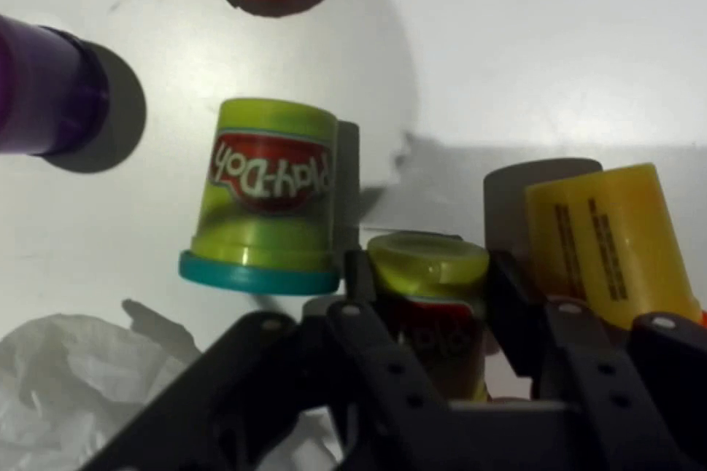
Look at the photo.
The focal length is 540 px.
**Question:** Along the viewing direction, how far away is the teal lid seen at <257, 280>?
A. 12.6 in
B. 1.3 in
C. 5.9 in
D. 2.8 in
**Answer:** C.

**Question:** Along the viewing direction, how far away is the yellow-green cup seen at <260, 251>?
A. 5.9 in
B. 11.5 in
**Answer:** A.

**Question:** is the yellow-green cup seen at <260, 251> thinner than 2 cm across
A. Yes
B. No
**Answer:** B.

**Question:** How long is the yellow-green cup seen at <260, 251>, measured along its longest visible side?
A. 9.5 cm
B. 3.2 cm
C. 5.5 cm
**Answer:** C.

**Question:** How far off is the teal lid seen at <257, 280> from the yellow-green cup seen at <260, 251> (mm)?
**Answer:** 8 mm

